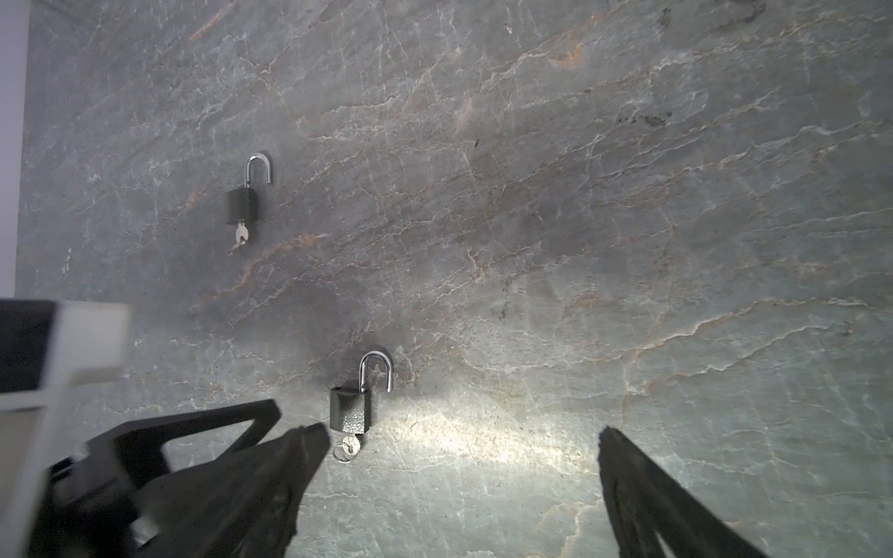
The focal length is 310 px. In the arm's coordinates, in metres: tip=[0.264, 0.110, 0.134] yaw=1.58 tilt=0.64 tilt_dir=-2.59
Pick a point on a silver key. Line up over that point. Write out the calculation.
Silver key: pixel (240, 229)
Spot straight below the gripper: (514, 362)
Error right in the image ≈ -0.257 m
Error up in the image ≈ 0.101 m
Image right, in the arm's axes = (cos(yaw), sin(yaw)) = (cos(1.58), sin(1.58)) = (-0.009, 1.000)
Image up, in the arm's axes = (-sin(yaw), cos(yaw)) = (-1.000, -0.009)
Move = error right * image right + error up * image up = -0.257 * (-0.009, 1.000) + 0.101 * (-1.000, -0.009) = (-0.099, -0.258) m
Goal = tip + move = (0.264, 0.110) + (-0.099, -0.258) = (0.165, -0.148) m
Distance to move = sqrt((-0.099)^2 + (-0.258)^2) = 0.276 m
Already lined up (within 0.02 m)? 0.276 >= 0.02, so no
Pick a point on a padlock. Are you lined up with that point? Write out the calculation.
Padlock: pixel (349, 401)
Spot straight below the gripper: (514, 362)
Error right in the image ≈ -0.131 m
Error up in the image ≈ -0.037 m
Image right, in the arm's axes = (cos(yaw), sin(yaw)) = (cos(1.58), sin(1.58)) = (-0.009, 1.000)
Image up, in the arm's axes = (-sin(yaw), cos(yaw)) = (-1.000, -0.009)
Move = error right * image right + error up * image up = -0.131 * (-0.009, 1.000) + (-0.037) * (-1.000, -0.009) = (0.038, -0.131) m
Goal = tip + move = (0.264, 0.110) + (0.038, -0.131) = (0.302, -0.021) m
Distance to move = sqrt(0.038^2 + (-0.131)^2) = 0.136 m
Lined up (within 0.02 m)? 0.136 >= 0.02, so no
